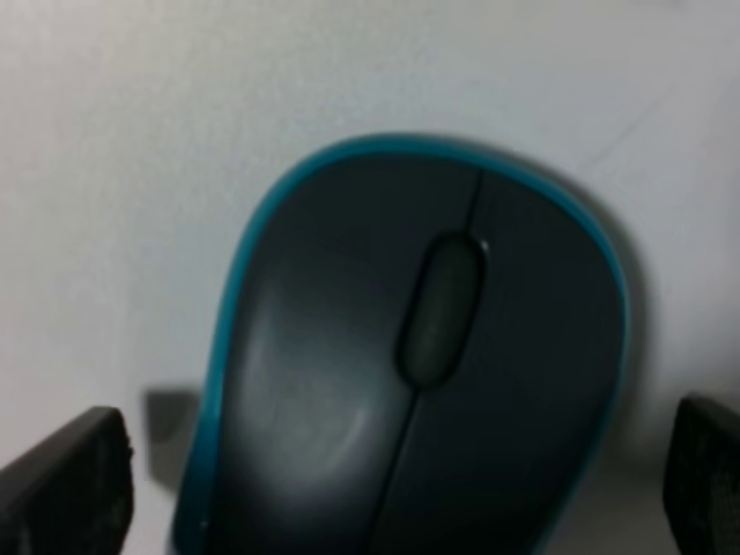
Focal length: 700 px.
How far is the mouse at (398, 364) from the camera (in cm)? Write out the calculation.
Real size ≈ 5.3 cm
Edge pixels: (216, 325), (609, 411)
Apparent size = √((609 − 216)² + (411 − 325)²) = 402 px
Distance from the camera = focal length × real size ÷ apparent size = 700 × 5.3 ÷ 402 = 9.2 cm
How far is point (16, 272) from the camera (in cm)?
12.1
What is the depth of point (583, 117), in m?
0.106
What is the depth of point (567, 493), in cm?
9.3
